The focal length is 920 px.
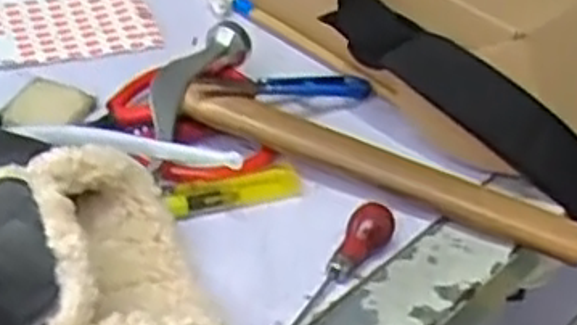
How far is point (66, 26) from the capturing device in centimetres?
58.5

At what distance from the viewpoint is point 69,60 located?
55.6 cm

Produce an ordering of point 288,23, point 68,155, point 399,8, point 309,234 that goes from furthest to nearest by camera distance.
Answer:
point 288,23
point 399,8
point 309,234
point 68,155

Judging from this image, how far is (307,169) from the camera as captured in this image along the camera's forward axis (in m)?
0.487

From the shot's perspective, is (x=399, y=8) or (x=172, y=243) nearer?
(x=172, y=243)

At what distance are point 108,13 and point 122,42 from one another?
3.4cm

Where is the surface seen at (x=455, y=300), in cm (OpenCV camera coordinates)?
(7.9, 6.5, 44.0)

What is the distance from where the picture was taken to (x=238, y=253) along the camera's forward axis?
1.464 ft

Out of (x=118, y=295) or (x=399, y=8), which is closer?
(x=118, y=295)

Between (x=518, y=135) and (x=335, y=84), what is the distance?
0.110m

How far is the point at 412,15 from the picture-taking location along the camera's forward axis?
52.2 cm

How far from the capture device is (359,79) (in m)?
0.563

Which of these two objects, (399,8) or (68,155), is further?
(399,8)

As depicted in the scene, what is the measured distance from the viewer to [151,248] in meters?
0.417

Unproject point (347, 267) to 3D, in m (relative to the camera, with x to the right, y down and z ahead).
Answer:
(0.028, 0.050, 0.435)

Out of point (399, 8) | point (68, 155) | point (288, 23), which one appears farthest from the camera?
point (288, 23)

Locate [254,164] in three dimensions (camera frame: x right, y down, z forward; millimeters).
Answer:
(-18, 1, 492)

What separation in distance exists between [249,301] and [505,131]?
0.177 m

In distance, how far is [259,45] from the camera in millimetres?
607

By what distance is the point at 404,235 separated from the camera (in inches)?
18.85

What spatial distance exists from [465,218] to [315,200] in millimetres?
77

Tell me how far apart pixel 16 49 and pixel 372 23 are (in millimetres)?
216
